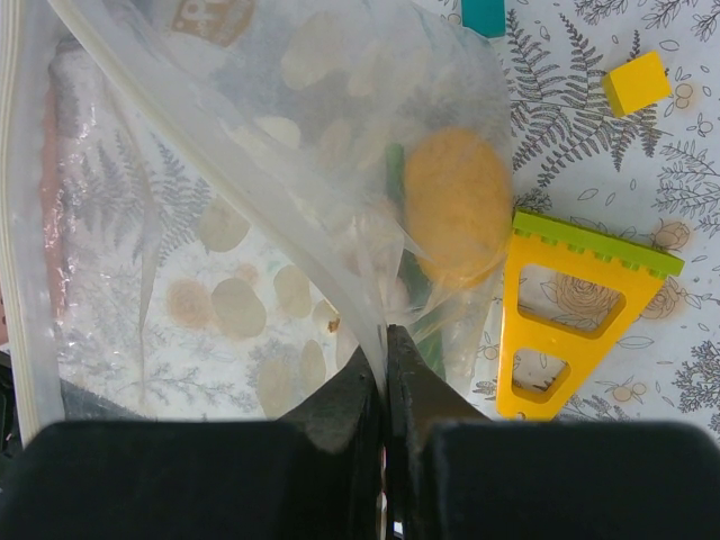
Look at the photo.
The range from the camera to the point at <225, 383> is 15.4 in.
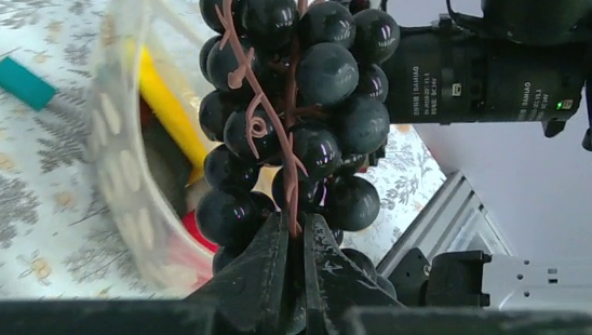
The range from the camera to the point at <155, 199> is 12.9 in.
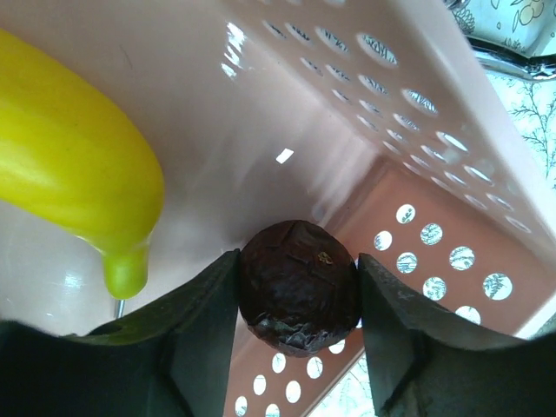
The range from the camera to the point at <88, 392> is 2.0 in.
